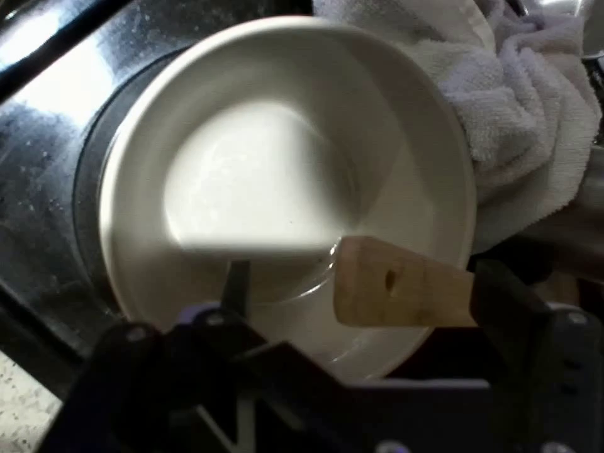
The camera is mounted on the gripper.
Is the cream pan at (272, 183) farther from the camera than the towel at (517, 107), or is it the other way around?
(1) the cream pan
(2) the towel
(1) the cream pan
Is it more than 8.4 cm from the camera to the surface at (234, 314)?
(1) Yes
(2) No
(1) Yes
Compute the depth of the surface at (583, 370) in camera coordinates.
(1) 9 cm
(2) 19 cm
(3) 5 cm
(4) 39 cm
(1) 9 cm
